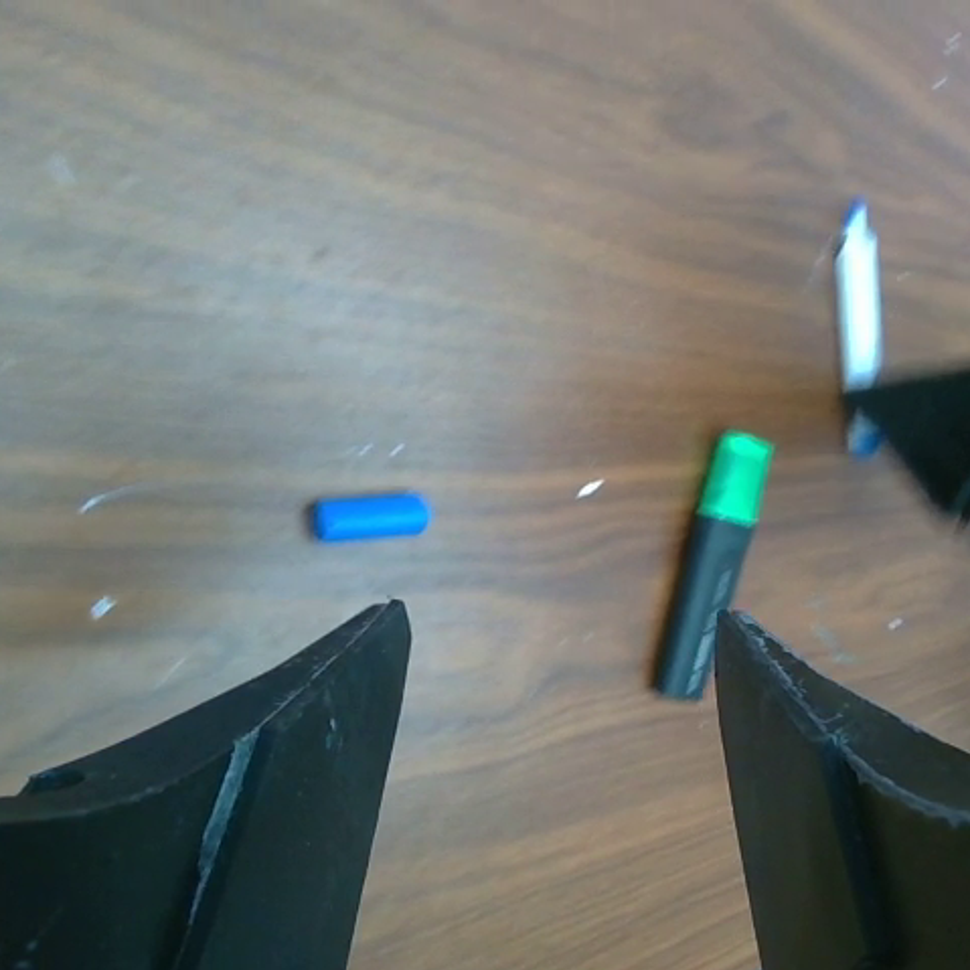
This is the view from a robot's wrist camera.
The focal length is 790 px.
<question>Cutting a strip off one side of this photo to lose the blue cap located at 393,515 but keep the white blue-tipped pen located at 857,252, which side should I cut, right or left?</question>
<answer>left</answer>
<question>Assuming the blue cap located at 393,515 and the white blue-tipped pen located at 857,252 were identical in real size, which would cover fewer pixels, the blue cap located at 393,515 or the white blue-tipped pen located at 857,252?</question>
<answer>the white blue-tipped pen</answer>
<question>Which of the green-capped black marker located at 725,517 or the white blue-tipped pen located at 857,252 leaves more empty space between itself and the bottom of the image?</question>
<answer>the white blue-tipped pen</answer>
<question>Of the two ends of the x-interval covering the green cap located at 740,464 and the blue cap located at 393,515, which, left or right, is set by the blue cap located at 393,515?</question>
<answer>left</answer>
<question>Which side of centre would the white blue-tipped pen located at 857,252 appear on in a copy of this photo wrongly mirrored left-to-right twice, right or left?</question>
<answer>right</answer>
